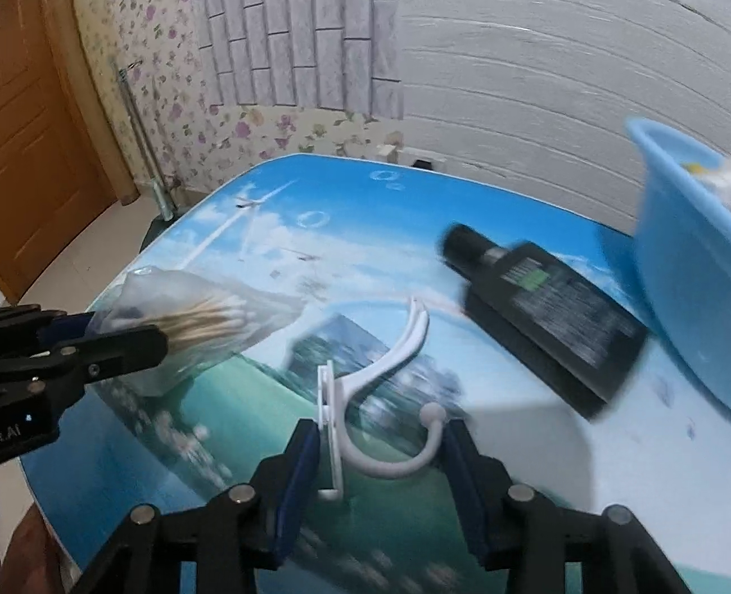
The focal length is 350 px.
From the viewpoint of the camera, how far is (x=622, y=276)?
0.615ft

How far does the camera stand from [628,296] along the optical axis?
0.175 m

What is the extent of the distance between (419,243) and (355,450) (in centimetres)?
13.6

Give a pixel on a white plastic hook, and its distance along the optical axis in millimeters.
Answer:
(383, 364), 146 millimeters

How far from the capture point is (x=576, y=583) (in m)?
0.076

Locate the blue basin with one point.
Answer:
[723,318]

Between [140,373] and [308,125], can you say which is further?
[308,125]

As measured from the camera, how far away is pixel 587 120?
0.465m

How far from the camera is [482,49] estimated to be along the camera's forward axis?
484mm

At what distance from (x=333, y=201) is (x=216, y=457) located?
195mm

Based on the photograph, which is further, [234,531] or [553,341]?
[553,341]

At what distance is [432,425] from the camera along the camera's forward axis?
0.414ft

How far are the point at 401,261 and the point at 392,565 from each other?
158 millimetres

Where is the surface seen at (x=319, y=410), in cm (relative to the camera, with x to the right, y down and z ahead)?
(-1.8, 4.4, 12.8)

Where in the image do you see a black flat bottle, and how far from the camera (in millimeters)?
[549, 313], 138 millimeters

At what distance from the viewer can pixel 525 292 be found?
0.484ft

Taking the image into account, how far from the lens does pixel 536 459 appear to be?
0.378ft

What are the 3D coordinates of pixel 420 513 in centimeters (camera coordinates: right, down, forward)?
(2.0, 7.8, 10.6)

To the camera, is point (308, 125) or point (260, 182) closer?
point (260, 182)

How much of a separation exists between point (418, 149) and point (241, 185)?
0.528 metres
